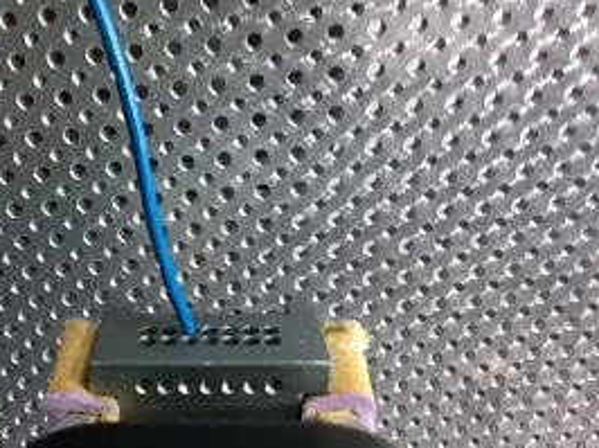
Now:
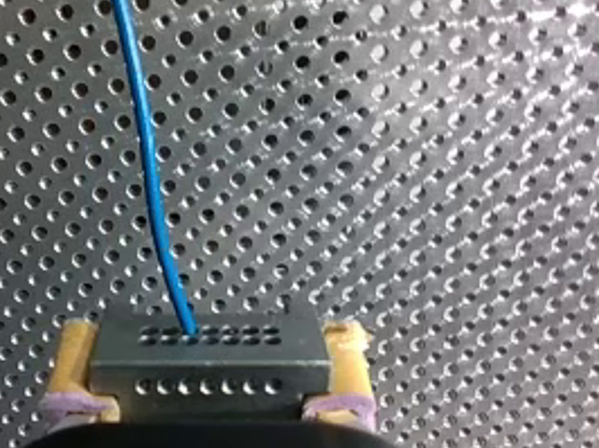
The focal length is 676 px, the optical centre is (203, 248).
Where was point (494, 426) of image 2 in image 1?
[469, 419]
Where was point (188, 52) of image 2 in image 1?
out of view
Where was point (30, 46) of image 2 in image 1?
out of view
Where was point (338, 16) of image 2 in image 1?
out of view
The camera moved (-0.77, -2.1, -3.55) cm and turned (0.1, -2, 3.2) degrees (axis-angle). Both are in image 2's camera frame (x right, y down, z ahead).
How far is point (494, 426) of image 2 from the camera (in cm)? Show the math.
Same point in image 1: (469, 419)
Lens distortion: small
Corrected for the turn = (469, 419) rotated by (-0.1, 2, -3.2) degrees = (506, 407)
Parallax in y = 407 - 426 = -19 px
Pixels from centre = 407 - 248 = 159 px
Depth = (focal length · move down - pixels from centre · move ahead) / parallax = (676 · (-2.1) - 159 · (-3.55)) / (-19) = (-1419.6 - (-564.45)) / (-19) = -855.15 / (-19) = 45.0 cm
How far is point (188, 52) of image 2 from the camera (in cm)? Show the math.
Same point in image 1: out of view, so can't triangulate
Depth ≈ 35.8 cm
